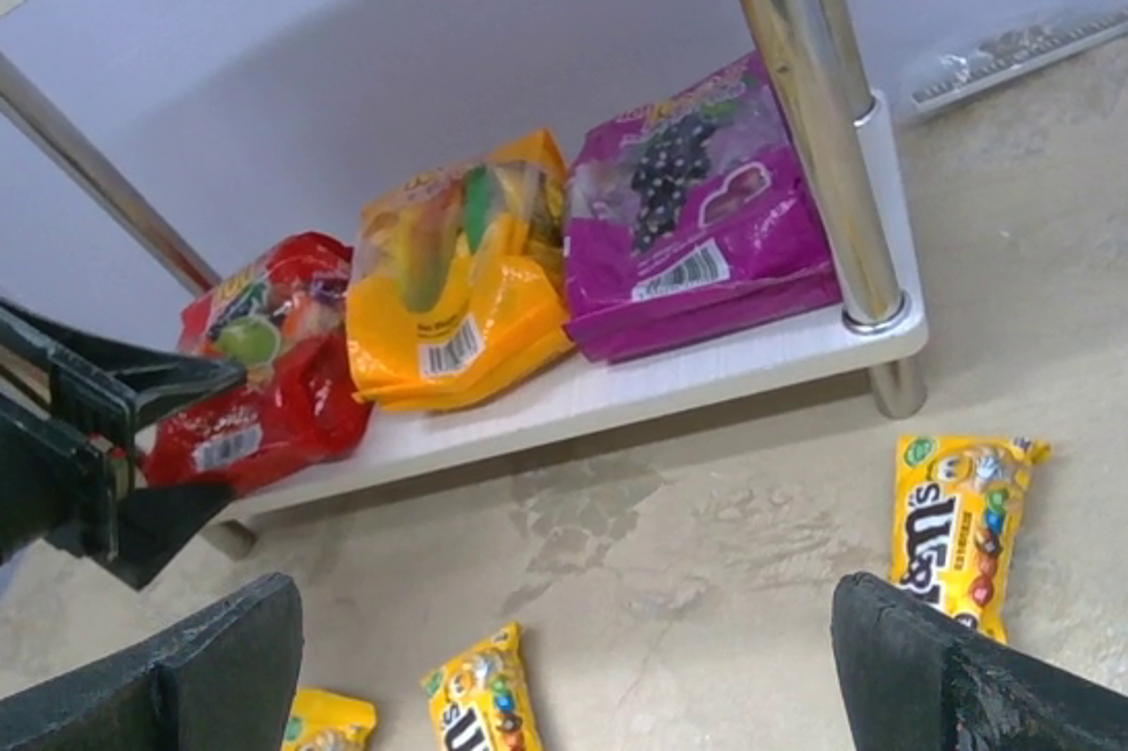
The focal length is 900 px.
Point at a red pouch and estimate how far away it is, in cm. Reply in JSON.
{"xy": [283, 424], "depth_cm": 52.2}
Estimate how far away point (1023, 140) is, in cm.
52.0
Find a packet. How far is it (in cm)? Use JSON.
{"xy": [959, 474], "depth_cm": 38.4}
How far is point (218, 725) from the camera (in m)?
0.113
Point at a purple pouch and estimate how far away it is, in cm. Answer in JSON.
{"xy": [697, 245], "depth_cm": 42.1}
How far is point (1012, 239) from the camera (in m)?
0.483
